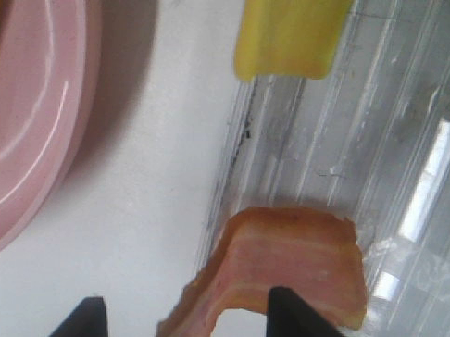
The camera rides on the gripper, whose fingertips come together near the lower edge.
1. side-to-side offset of the bacon strip at column 290, row 255 from fingertips
In centimetres, please. Number only. Count right as positive.
4.2
2. how do i move the hand so it points straight at the yellow cheese at column 290, row 38, left/right and up/down
In centimetres, please. Number only. Positive means right and down.
2.9, -7.0
